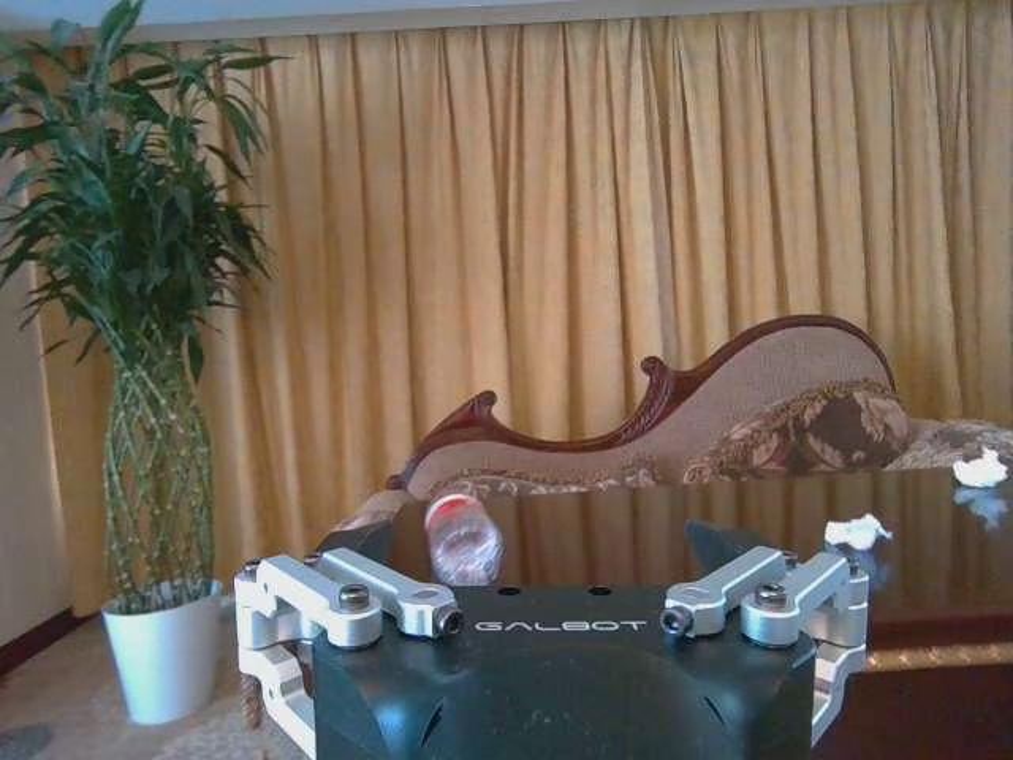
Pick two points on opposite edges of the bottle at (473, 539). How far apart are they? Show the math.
Actual span: about 6.5 cm
Endpoints: (428, 539), (500, 539)
Span in the image = 500 - 428 = 72 px
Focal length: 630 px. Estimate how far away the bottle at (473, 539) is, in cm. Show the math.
Distance from the camera = focal length * actual span / span in the image = 630 * 6.5 / 72 = 56.9 cm
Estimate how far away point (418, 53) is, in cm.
253.4
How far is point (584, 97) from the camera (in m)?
2.559
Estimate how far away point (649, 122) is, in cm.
255.8
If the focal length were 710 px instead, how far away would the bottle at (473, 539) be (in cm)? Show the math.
Distance from the camera = focal length * actual span / span in the image = 710 * 6.5 / 72 = 64.1 cm
